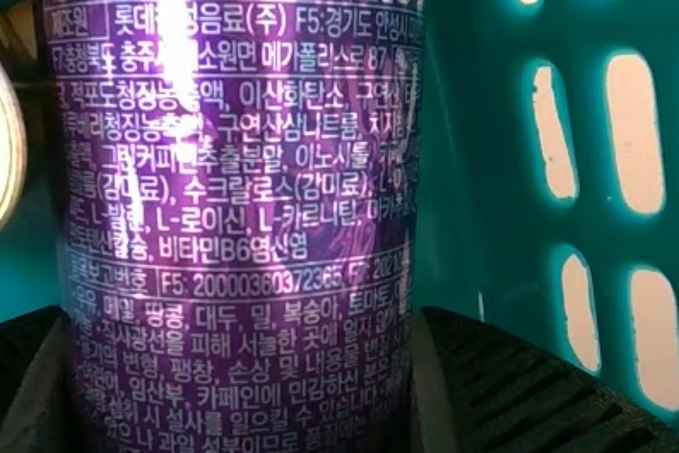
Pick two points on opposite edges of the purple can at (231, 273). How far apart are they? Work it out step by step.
Actual size ≈ 5.3 cm
Edges: (62, 273), (411, 273)
Size in the image = 411 - 62 = 349 px
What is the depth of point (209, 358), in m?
0.090
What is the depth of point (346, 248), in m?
0.092
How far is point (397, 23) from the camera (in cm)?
9.1
